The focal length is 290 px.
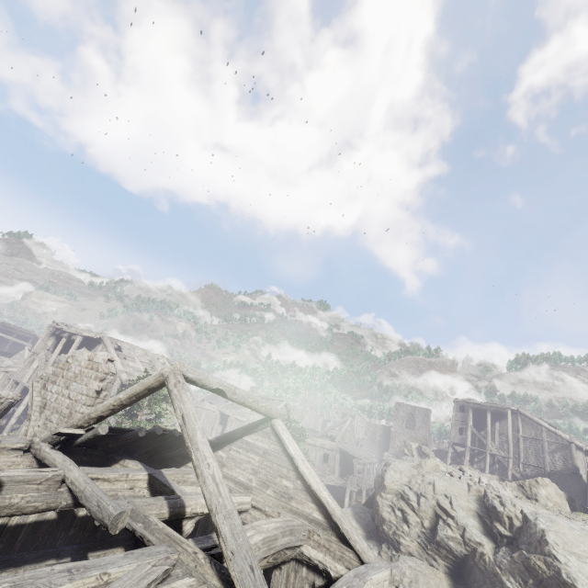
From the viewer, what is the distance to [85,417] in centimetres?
826

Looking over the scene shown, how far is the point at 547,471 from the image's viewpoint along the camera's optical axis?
104 ft

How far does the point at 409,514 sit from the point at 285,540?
442 inches

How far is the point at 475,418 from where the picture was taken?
39375mm

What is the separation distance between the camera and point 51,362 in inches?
1050

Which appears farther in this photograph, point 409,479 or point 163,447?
point 409,479

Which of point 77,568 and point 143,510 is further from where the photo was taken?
point 143,510

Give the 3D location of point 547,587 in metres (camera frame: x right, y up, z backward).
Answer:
(8.90, -10.32, -10.34)

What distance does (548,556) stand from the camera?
35.0ft

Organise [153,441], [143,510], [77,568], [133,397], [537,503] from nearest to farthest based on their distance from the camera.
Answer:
1. [77,568]
2. [143,510]
3. [133,397]
4. [153,441]
5. [537,503]

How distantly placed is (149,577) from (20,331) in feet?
202

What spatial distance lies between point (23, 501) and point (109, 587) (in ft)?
14.4

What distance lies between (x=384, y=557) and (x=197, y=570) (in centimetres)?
1461

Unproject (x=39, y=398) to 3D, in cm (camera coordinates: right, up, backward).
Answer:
(-997, -408, -1149)

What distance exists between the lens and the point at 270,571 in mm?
10562

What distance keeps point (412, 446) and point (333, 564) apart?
36.1 m

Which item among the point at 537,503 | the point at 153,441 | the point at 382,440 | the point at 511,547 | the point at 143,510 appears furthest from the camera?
the point at 382,440

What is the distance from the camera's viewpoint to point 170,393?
23.5ft

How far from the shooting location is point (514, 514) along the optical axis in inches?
507

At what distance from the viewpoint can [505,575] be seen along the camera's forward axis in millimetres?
11398

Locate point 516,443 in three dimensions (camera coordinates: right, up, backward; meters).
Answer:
(26.59, -17.82, -35.09)

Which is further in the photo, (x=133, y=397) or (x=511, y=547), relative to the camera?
(x=511, y=547)

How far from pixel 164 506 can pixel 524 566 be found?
13592 mm
